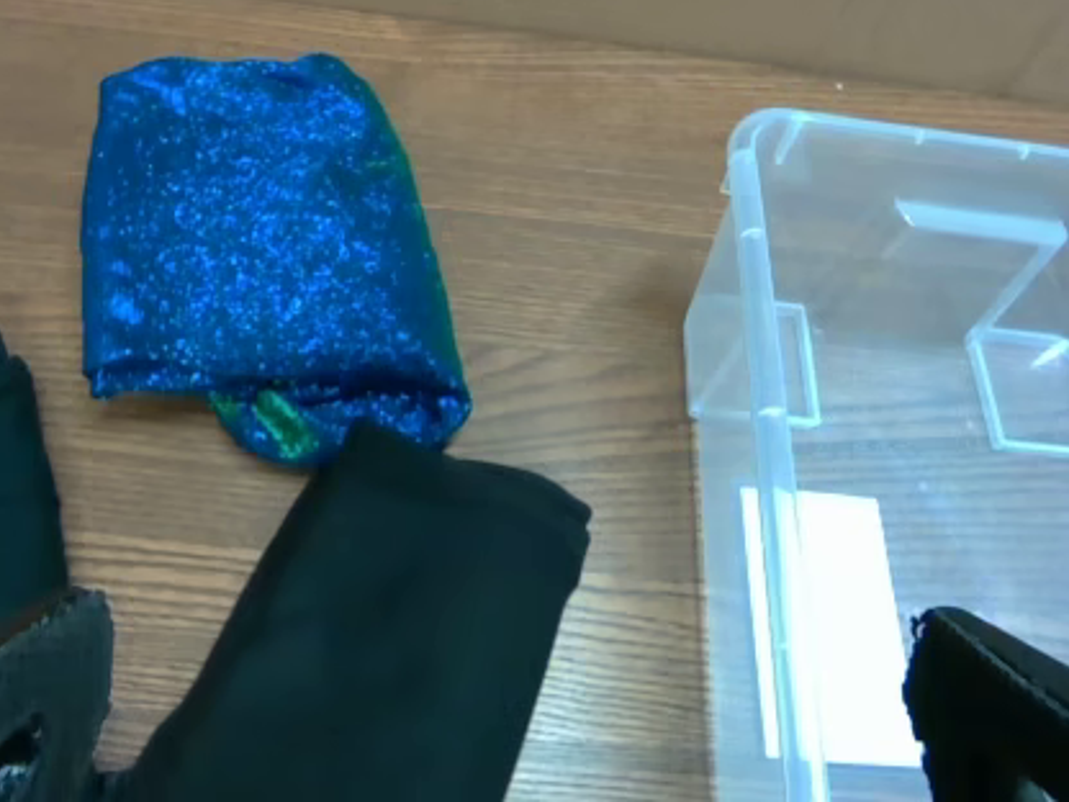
**Looking at this image, is the container at x=1008, y=317 placed to the right or the left of the sparkly blue garment at x=260, y=276?**
Right

**Looking at the gripper camera image, is the sparkly blue garment at x=260, y=276 wider than 6.8cm? (yes/no)**
Yes

